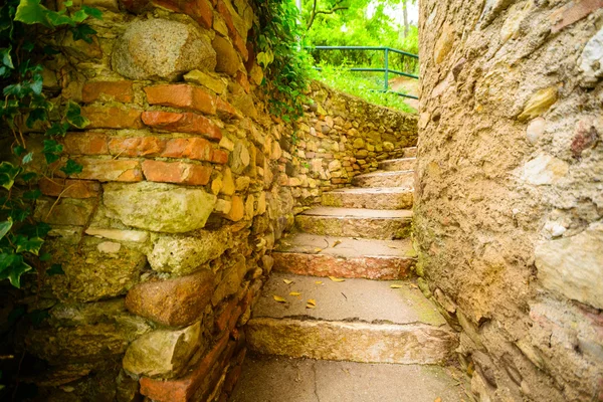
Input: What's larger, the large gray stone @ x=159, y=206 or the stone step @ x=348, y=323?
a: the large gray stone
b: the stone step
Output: b
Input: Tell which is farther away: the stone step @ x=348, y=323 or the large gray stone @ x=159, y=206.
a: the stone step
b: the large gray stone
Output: a
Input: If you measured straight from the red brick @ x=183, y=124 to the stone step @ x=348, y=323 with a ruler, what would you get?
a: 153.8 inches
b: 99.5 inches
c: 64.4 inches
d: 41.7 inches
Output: d
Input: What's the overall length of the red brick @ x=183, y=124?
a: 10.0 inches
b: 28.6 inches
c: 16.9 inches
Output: a
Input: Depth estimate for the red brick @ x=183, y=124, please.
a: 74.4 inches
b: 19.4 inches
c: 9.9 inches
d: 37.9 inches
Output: d
